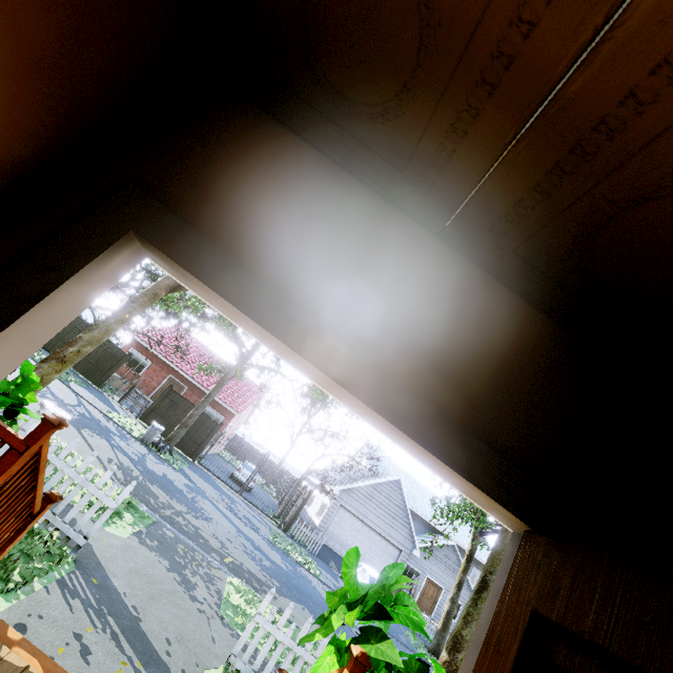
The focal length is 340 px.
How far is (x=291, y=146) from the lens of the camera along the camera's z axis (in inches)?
48.5

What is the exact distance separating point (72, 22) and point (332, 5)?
628 mm

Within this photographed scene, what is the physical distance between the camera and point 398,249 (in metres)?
1.18

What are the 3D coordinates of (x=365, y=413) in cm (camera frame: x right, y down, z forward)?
(9, 24, 104)

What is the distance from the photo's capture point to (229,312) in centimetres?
107

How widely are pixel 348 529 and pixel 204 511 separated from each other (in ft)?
40.7

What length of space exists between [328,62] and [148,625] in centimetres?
669

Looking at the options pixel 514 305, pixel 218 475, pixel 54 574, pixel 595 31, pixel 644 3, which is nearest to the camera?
pixel 644 3

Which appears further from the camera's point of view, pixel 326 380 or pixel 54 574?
pixel 54 574

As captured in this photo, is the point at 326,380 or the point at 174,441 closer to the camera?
the point at 326,380

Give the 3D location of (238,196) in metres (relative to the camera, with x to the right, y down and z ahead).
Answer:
(-0.33, -0.47, 1.12)

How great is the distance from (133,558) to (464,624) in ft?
24.5

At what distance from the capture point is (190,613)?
18.8 feet

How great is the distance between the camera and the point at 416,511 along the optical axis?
97.9 ft

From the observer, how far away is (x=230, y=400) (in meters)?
26.0

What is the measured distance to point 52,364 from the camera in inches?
331

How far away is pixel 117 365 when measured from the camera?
65.9 ft

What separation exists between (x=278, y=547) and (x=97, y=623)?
41.8 ft

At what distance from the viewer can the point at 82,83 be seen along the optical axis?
0.89 metres

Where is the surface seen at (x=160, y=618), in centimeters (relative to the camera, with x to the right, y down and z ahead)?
(-266, 426, 507)

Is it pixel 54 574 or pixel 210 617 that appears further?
pixel 210 617

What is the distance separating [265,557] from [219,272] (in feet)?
47.0

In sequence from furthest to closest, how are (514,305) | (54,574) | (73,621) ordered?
(54,574)
(73,621)
(514,305)
